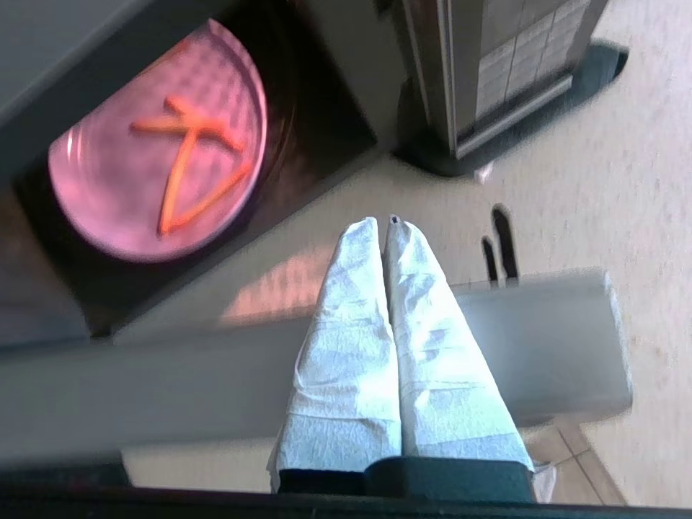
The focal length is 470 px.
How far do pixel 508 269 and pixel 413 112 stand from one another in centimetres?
14.9

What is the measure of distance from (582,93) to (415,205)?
0.158 meters

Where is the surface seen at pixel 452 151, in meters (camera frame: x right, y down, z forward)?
(0.085, -0.087, 0.377)

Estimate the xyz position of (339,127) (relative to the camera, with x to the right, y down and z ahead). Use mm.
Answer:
(-6, -111, 391)

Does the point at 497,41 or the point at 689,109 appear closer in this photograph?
the point at 497,41

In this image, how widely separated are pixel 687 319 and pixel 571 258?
92 mm

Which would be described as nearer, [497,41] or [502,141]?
[497,41]

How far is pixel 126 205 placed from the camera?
1.327 feet

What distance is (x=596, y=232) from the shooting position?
1.216 ft

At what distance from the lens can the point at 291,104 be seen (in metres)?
0.391

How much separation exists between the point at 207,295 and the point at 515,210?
285 mm

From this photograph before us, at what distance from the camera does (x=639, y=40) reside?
1.219 feet

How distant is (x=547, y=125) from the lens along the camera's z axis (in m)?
0.381

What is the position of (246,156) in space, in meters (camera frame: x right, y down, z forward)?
(-0.084, -0.087, 0.388)

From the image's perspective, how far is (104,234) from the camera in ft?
1.317

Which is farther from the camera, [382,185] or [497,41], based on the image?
[382,185]

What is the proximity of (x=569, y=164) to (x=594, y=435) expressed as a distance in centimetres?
21.3

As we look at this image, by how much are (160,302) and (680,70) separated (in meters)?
0.488

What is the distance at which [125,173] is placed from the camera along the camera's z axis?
1.329ft

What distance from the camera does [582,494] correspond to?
361 mm

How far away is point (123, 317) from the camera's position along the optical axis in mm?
448
